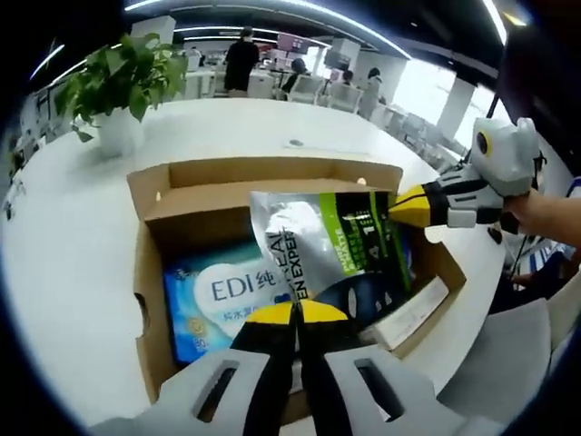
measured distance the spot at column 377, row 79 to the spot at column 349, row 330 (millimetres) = 3873
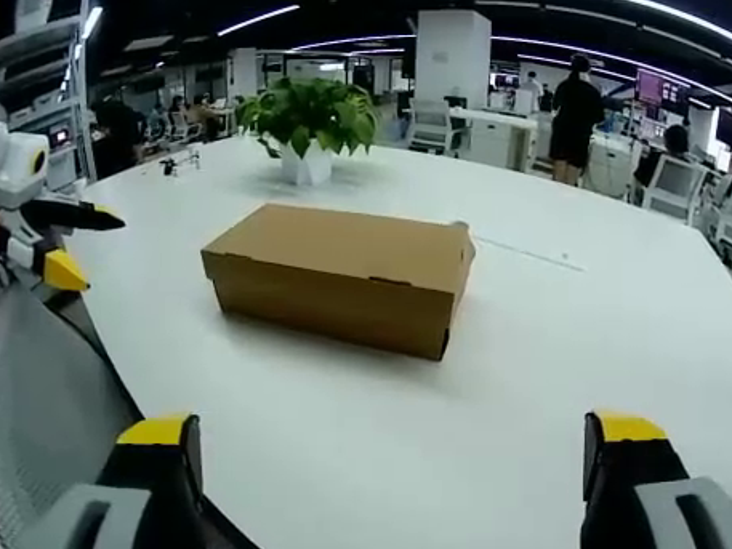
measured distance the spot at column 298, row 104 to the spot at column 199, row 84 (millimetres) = 6566
